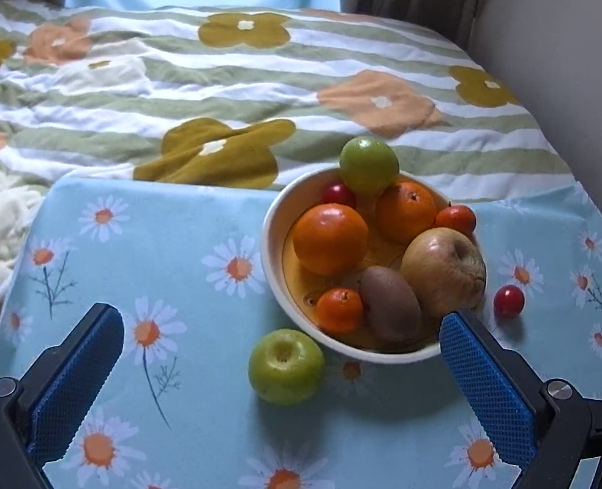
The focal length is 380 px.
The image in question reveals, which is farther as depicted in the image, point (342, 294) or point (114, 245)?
point (114, 245)

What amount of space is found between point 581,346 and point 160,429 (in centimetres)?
39.9

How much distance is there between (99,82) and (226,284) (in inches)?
28.99

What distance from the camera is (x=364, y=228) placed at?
0.968 feet

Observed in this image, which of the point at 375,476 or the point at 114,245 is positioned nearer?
the point at 375,476

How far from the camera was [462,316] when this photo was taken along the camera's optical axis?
10.4 cm

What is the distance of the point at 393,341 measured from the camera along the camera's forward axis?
26.6cm

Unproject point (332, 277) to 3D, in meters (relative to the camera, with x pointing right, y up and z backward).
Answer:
(0.027, -0.028, -0.321)

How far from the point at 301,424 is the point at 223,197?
22.6 cm

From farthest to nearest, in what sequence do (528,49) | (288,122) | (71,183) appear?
1. (528,49)
2. (288,122)
3. (71,183)

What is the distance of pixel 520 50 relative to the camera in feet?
3.28

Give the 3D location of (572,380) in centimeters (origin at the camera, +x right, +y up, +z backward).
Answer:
(26.7, -14.4, -28.3)

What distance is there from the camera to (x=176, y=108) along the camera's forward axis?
733 millimetres

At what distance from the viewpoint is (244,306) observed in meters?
0.30

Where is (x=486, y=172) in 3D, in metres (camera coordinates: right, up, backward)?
(0.388, 0.141, -0.708)

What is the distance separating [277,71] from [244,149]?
1.056ft

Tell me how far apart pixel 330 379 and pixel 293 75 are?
0.76 m

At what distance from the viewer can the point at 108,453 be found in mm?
215

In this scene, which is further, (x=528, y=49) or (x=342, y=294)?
(x=528, y=49)

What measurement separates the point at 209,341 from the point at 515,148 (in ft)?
2.58

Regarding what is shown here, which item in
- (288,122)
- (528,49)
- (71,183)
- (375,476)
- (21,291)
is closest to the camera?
(375,476)

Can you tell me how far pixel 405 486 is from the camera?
0.23 meters

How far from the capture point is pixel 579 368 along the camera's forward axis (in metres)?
0.29
